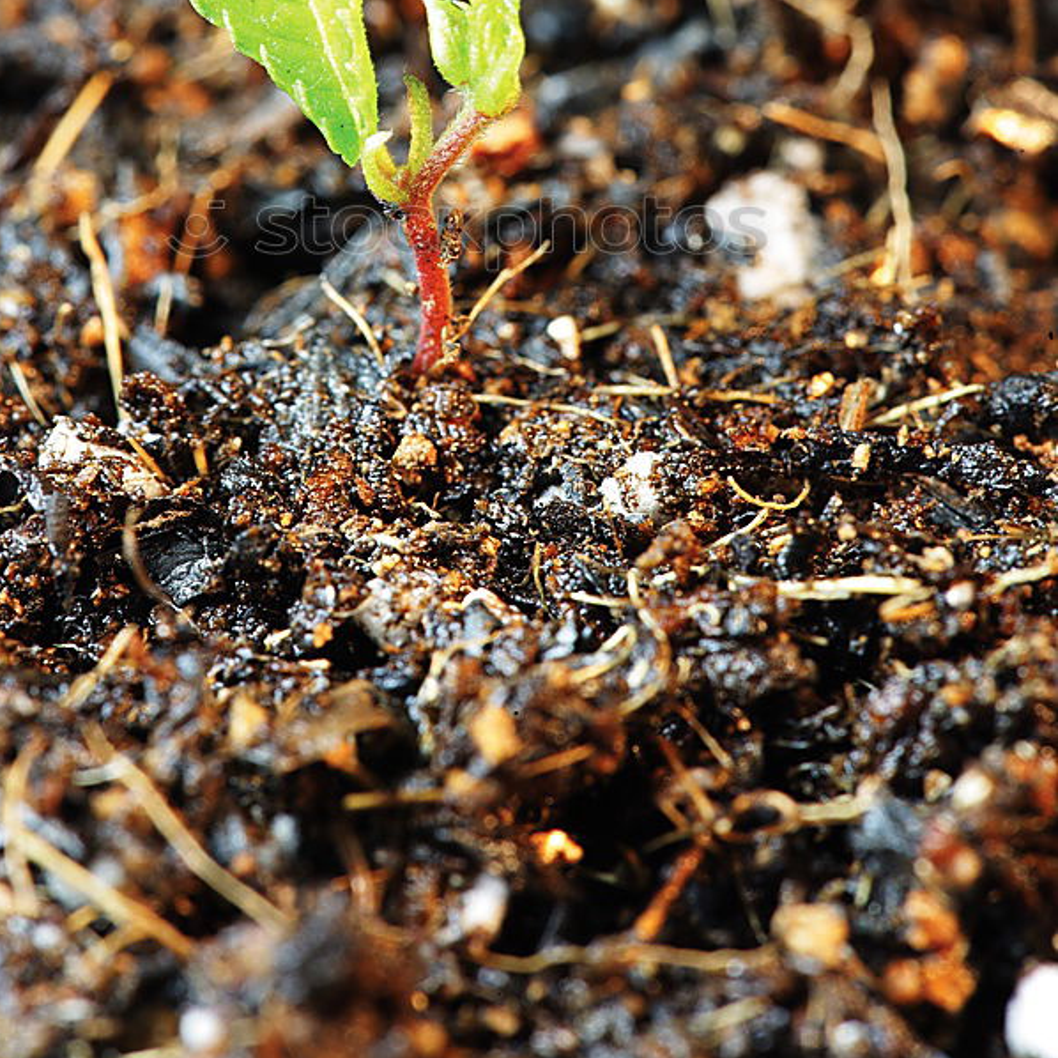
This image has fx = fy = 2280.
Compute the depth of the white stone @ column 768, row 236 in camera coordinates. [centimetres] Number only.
12
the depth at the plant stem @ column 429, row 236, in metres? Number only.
0.10
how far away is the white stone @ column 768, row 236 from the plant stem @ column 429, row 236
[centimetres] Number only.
2
